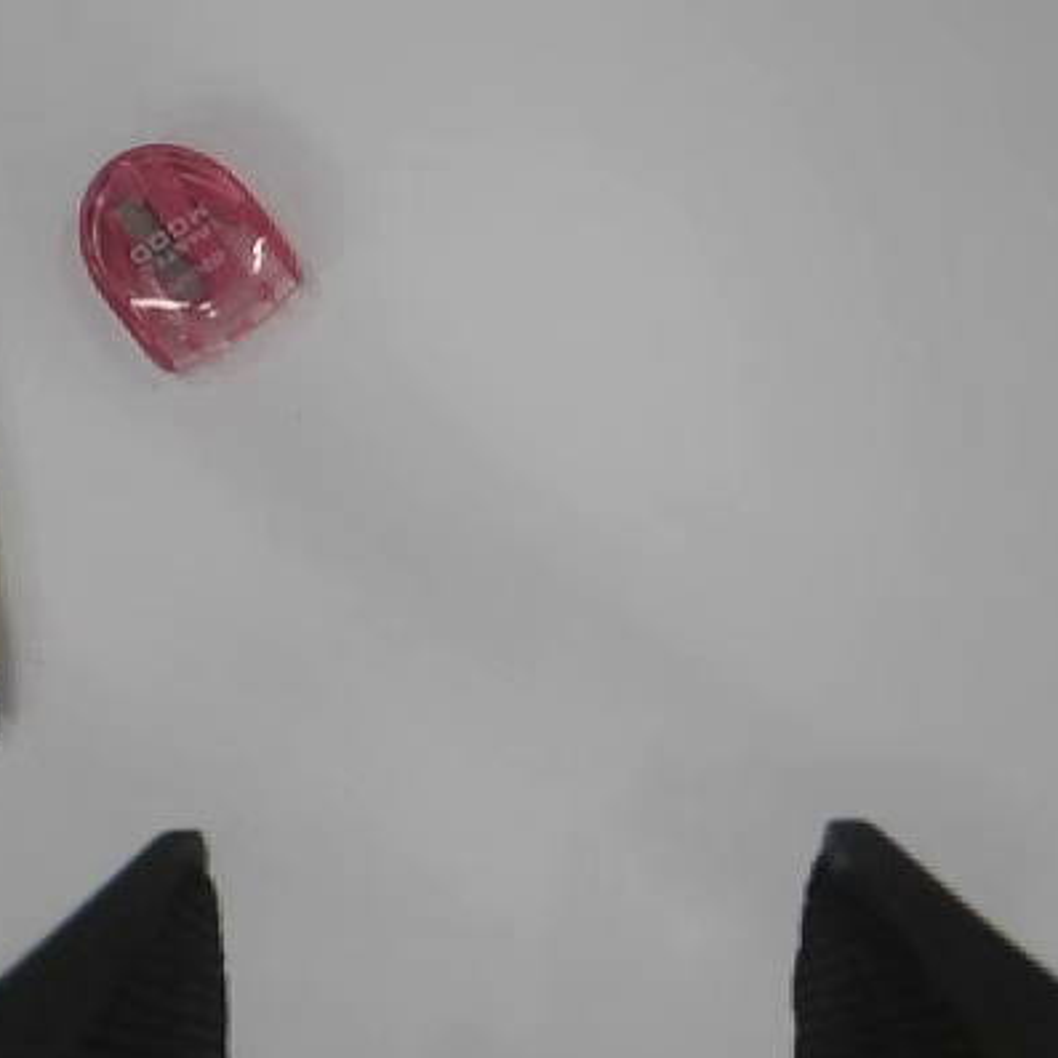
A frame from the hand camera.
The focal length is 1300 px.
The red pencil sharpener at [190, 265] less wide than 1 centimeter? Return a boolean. false
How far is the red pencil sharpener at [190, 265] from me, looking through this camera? 26.6 centimeters
